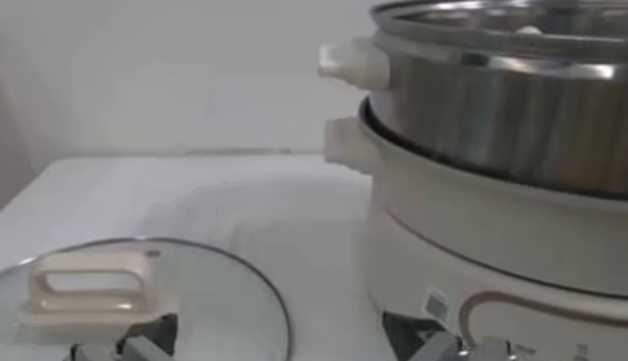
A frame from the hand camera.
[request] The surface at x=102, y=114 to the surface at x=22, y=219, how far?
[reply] approximately 220 mm
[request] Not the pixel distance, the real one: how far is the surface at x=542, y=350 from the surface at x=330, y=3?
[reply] approximately 513 mm
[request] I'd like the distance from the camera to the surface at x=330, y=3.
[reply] approximately 688 mm
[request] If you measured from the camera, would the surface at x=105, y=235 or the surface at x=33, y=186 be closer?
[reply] the surface at x=105, y=235
